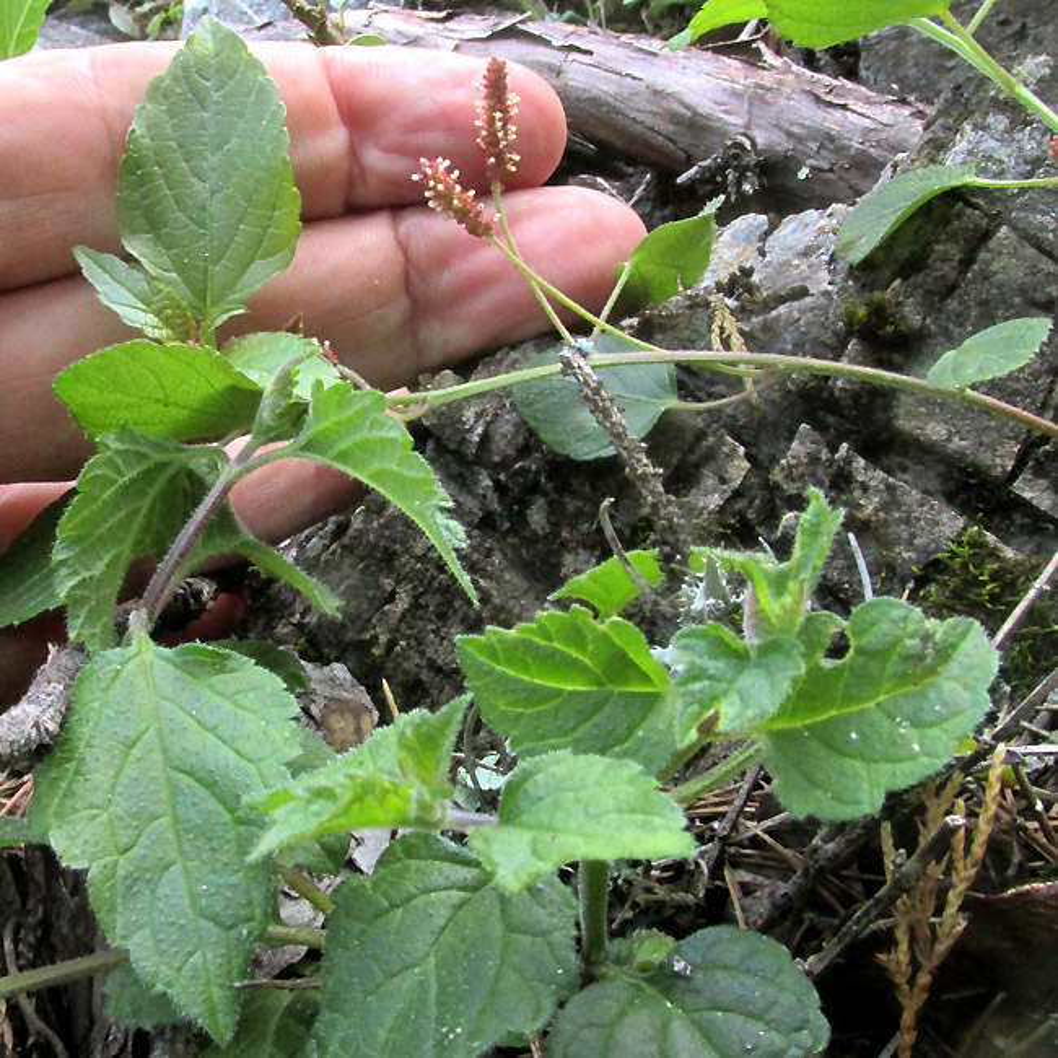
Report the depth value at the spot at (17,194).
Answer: That's 8.1 inches.
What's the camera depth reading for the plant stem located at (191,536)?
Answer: 6.4 inches, roughly.
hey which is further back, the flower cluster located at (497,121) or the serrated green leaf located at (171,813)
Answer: The flower cluster, it's more distant.
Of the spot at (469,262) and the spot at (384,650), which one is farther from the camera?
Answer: The spot at (469,262) is farther.
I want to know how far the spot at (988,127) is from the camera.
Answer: Roughly 8.0 inches.
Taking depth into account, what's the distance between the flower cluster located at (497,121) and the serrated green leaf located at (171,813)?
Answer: My estimate is 4.0 inches.
